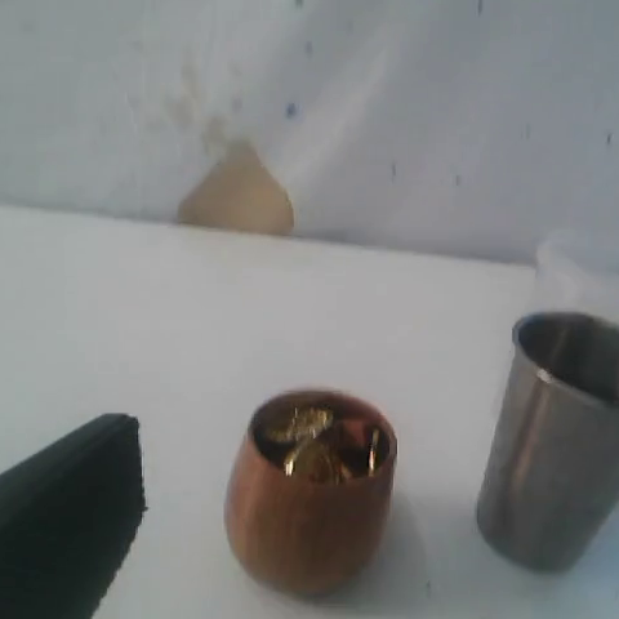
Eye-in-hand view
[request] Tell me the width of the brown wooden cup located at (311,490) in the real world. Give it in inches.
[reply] About 2.7 inches.
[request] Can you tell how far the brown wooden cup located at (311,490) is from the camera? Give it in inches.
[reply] It's 9.9 inches away.
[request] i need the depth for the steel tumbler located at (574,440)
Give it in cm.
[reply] Maybe 28.1 centimeters.
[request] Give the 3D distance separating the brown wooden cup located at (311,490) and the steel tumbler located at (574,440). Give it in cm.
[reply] Around 11.7 centimeters, point to point.
